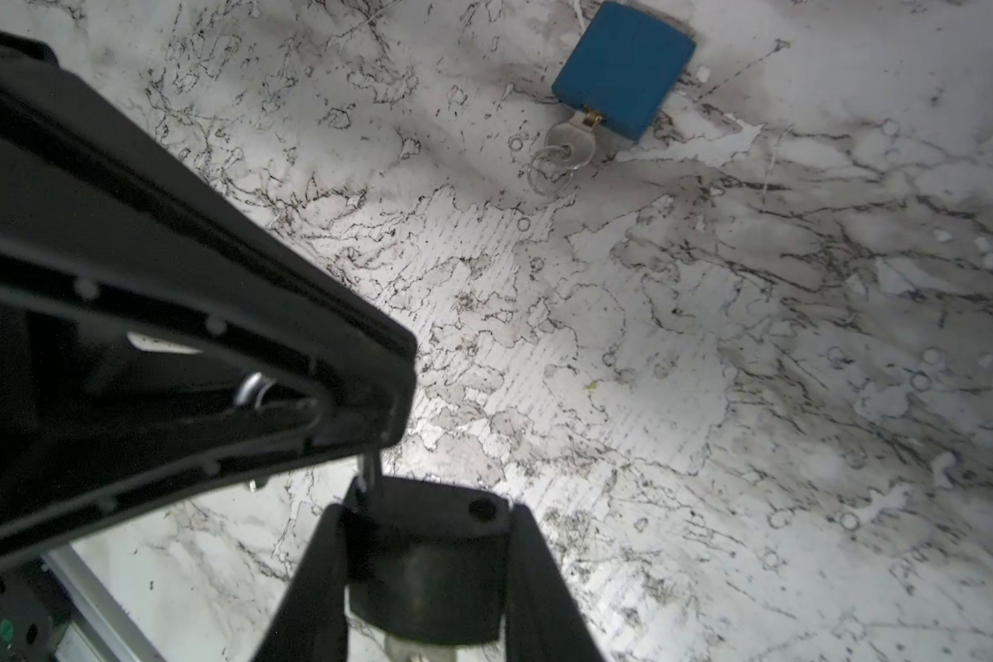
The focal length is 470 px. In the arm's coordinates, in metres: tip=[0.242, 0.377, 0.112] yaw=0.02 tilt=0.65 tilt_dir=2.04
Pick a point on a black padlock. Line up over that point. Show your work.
Black padlock: at (424, 574)
Where the gripper would land: (433, 533)
Gap right in the image ~ 0.003 m
Gap up in the image ~ -0.002 m
Image right, in the arm's axes = (cos(yaw), sin(yaw)) = (cos(0.02), sin(0.02)) = (1.000, 0.020)
Image up, in the arm's axes = (-sin(yaw), cos(yaw)) = (-0.020, 1.000)
Move = gap right * image right + gap up * image up = 0.003 * (1.000, 0.020) + (-0.002) * (-0.020, 1.000) = (0.003, -0.002) m
Target = tip + move = (0.242, 0.377) + (0.003, -0.002) = (0.245, 0.375) m
Length of the move = sqrt(0.003**2 + (-0.002)**2) = 0.004 m
Lined up before the move (within 0.02 m)? 0.004 < 0.02, so yes
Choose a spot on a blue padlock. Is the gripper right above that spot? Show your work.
Blue padlock: at (625, 70)
Where the gripper would land: (433, 533)
Gap right in the image ~ 0.047 m
Gap up in the image ~ 0.123 m
Image right, in the arm's axes = (cos(yaw), sin(yaw)) = (cos(0.02), sin(0.02)) = (1.000, 0.020)
Image up, in the arm's axes = (-sin(yaw), cos(yaw)) = (-0.020, 1.000)
Move = gap right * image right + gap up * image up = 0.047 * (1.000, 0.020) + 0.123 * (-0.020, 1.000) = (0.045, 0.124) m
Target = tip + move = (0.242, 0.377) + (0.045, 0.124) = (0.287, 0.501) m
Length of the move = sqrt(0.045**2 + 0.124**2) = 0.132 m
Lined up (within 0.02 m)? 0.132 >= 0.02, so no
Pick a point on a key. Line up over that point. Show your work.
Key: at (574, 143)
Where the gripper would land: (433, 533)
Gap right in the image ~ 0.029 m
Gap up in the image ~ 0.102 m
Image right, in the arm's axes = (cos(yaw), sin(yaw)) = (cos(0.02), sin(0.02)) = (1.000, 0.020)
Image up, in the arm's axes = (-sin(yaw), cos(yaw)) = (-0.020, 1.000)
Move = gap right * image right + gap up * image up = 0.029 * (1.000, 0.020) + 0.102 * (-0.020, 1.000) = (0.027, 0.103) m
Target = tip + move = (0.242, 0.377) + (0.027, 0.103) = (0.269, 0.480) m
Length of the move = sqrt(0.027**2 + 0.103**2) = 0.106 m
Lined up before the move (within 0.02 m)? 0.106 >= 0.02, so no
